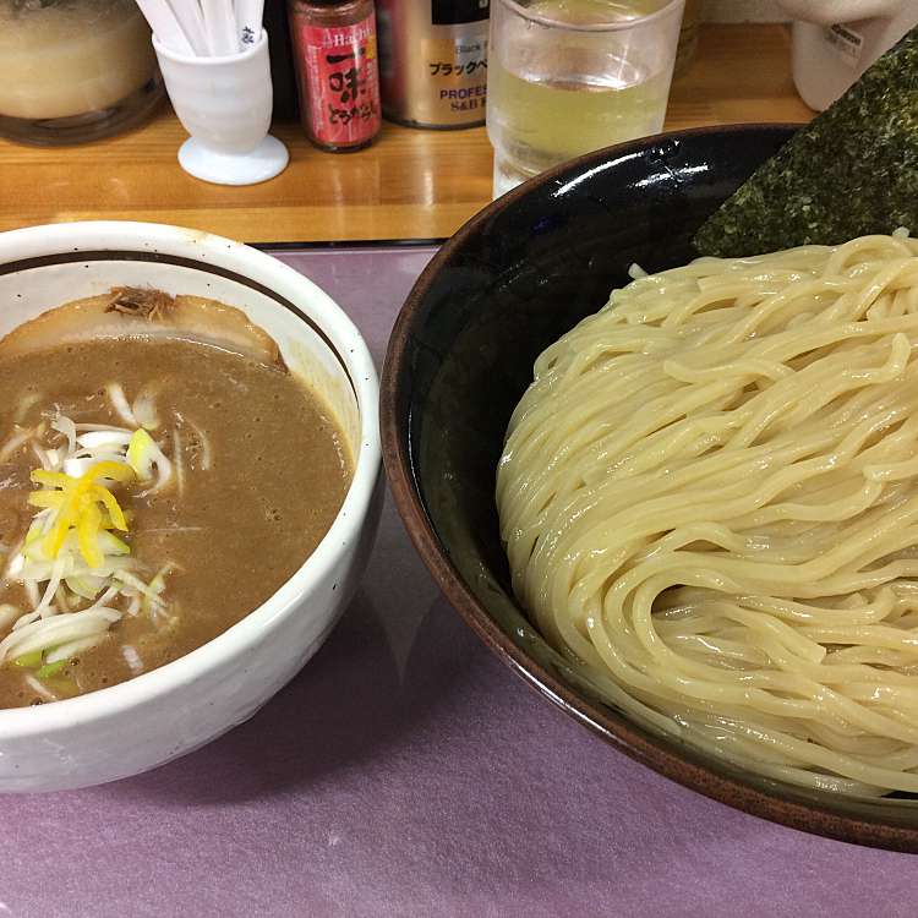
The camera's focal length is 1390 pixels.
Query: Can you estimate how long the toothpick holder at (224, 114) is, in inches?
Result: 2.8 in.
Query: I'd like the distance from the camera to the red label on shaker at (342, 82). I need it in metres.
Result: 0.573 m.
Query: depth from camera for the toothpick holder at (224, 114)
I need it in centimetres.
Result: 56.0 cm.
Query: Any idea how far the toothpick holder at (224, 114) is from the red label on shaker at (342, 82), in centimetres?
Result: 5.1 cm.
